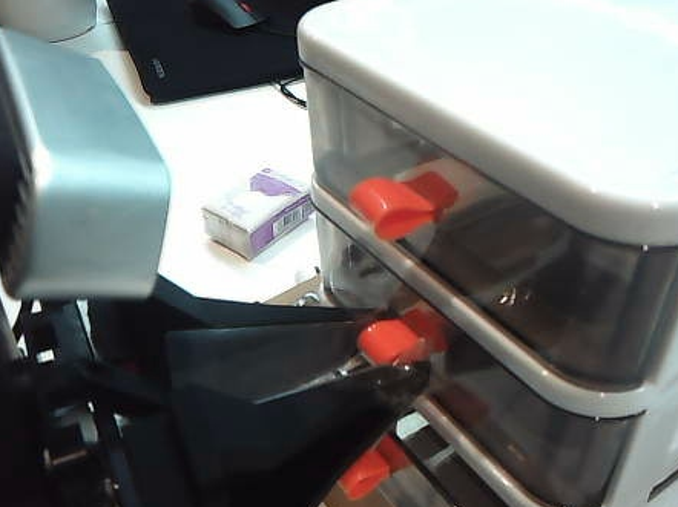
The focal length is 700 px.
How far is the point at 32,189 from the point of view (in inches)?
3.89

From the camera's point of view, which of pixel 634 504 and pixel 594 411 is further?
pixel 634 504

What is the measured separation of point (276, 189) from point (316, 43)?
13.81 inches

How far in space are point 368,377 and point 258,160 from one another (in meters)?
0.477

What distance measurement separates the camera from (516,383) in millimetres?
186

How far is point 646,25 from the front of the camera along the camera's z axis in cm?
19.9

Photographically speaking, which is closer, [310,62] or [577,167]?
[577,167]

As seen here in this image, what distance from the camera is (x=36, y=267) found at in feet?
0.347

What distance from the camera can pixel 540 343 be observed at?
17.1 centimetres

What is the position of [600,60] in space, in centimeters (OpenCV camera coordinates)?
(6.7, -4.9, 18.1)

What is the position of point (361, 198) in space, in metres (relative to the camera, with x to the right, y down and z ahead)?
(0.006, -0.015, 0.187)

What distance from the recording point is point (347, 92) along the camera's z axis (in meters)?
0.200

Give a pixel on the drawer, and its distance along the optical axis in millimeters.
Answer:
(562, 98), 166 millimeters

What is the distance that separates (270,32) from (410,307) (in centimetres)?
69.8

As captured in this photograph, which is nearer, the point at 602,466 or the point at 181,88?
the point at 602,466

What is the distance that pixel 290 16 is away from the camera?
2.907 feet

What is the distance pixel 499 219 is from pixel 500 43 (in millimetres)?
55

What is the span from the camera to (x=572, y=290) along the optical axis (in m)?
0.158
